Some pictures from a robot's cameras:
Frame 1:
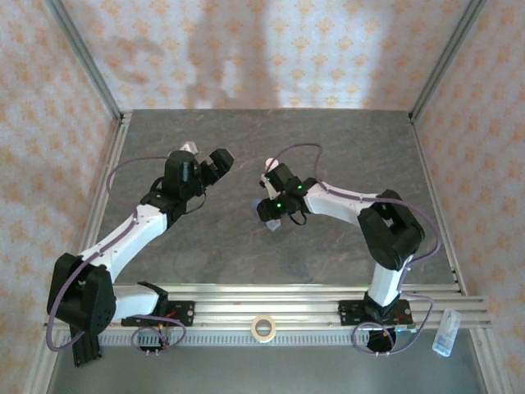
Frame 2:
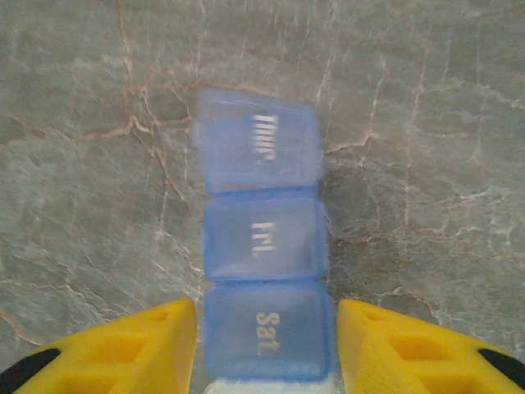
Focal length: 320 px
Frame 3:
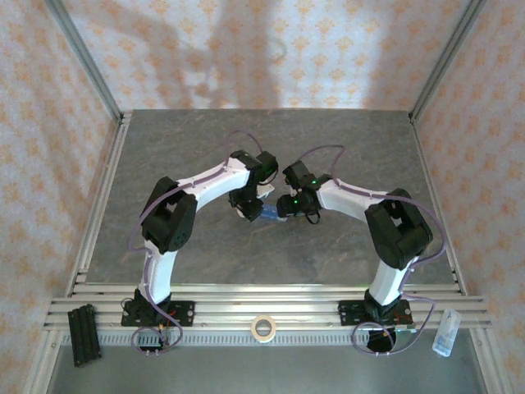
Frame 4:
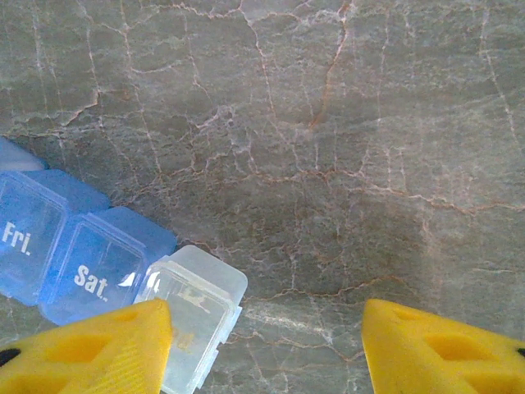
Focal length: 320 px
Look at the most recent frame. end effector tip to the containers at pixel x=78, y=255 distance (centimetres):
6.0
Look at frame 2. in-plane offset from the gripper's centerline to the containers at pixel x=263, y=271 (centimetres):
left by 0.1 and up by 0.7
